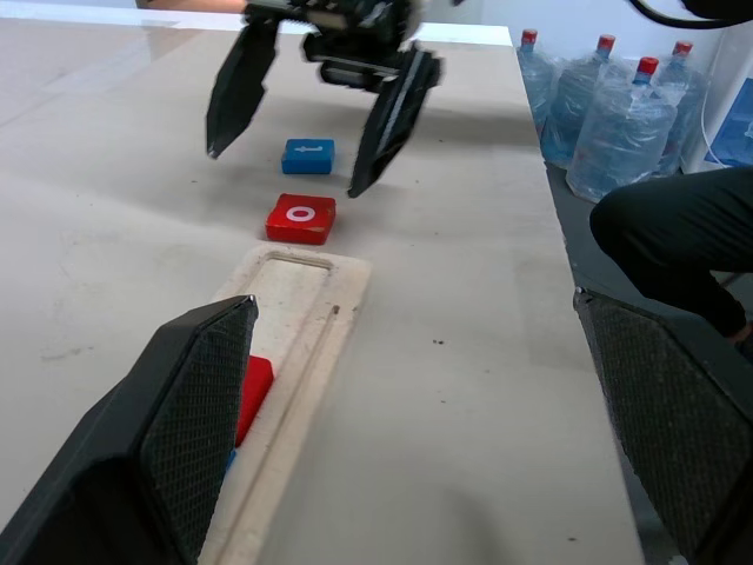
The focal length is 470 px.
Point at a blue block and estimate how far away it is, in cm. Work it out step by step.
Position in the image: (307, 155)
Edges: (284, 156), (333, 156)
Size in the image = 333 − 284 = 49 px
Real size ≈ 3.0 cm
Distance from the camera = focal length × real size ÷ size in the image = 470 × 3.0 ÷ 49 = 28.8 cm
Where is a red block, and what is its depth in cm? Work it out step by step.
Position in the image: (299, 218)
Edges: (269, 216), (333, 222)
Size in the image = √((333 − 269)² + (222 − 216)²) = 64 px
Real size ≈ 3.2 cm
Distance from the camera = focal length × real size ÷ size in the image = 470 × 3.2 ÷ 64 = 23.5 cm
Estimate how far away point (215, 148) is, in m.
0.228
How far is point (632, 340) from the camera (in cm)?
8.1
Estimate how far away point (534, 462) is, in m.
0.147
